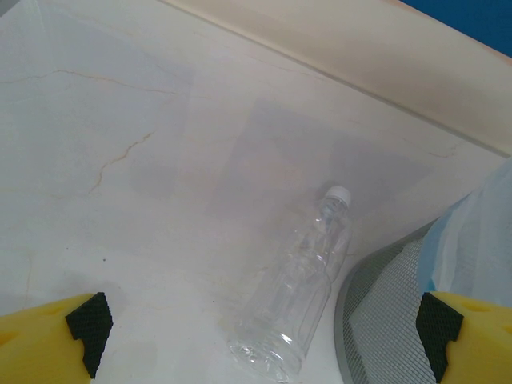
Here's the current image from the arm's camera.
Where should a robot be, right or left of the white cap near (x=338, y=192), to push it away from the side edge of the picture it's nearest?
right
The white cap near (x=338, y=192) should sit in the middle of the final image. Adding canvas is not allowed, only trimming: which side, right or left?
left
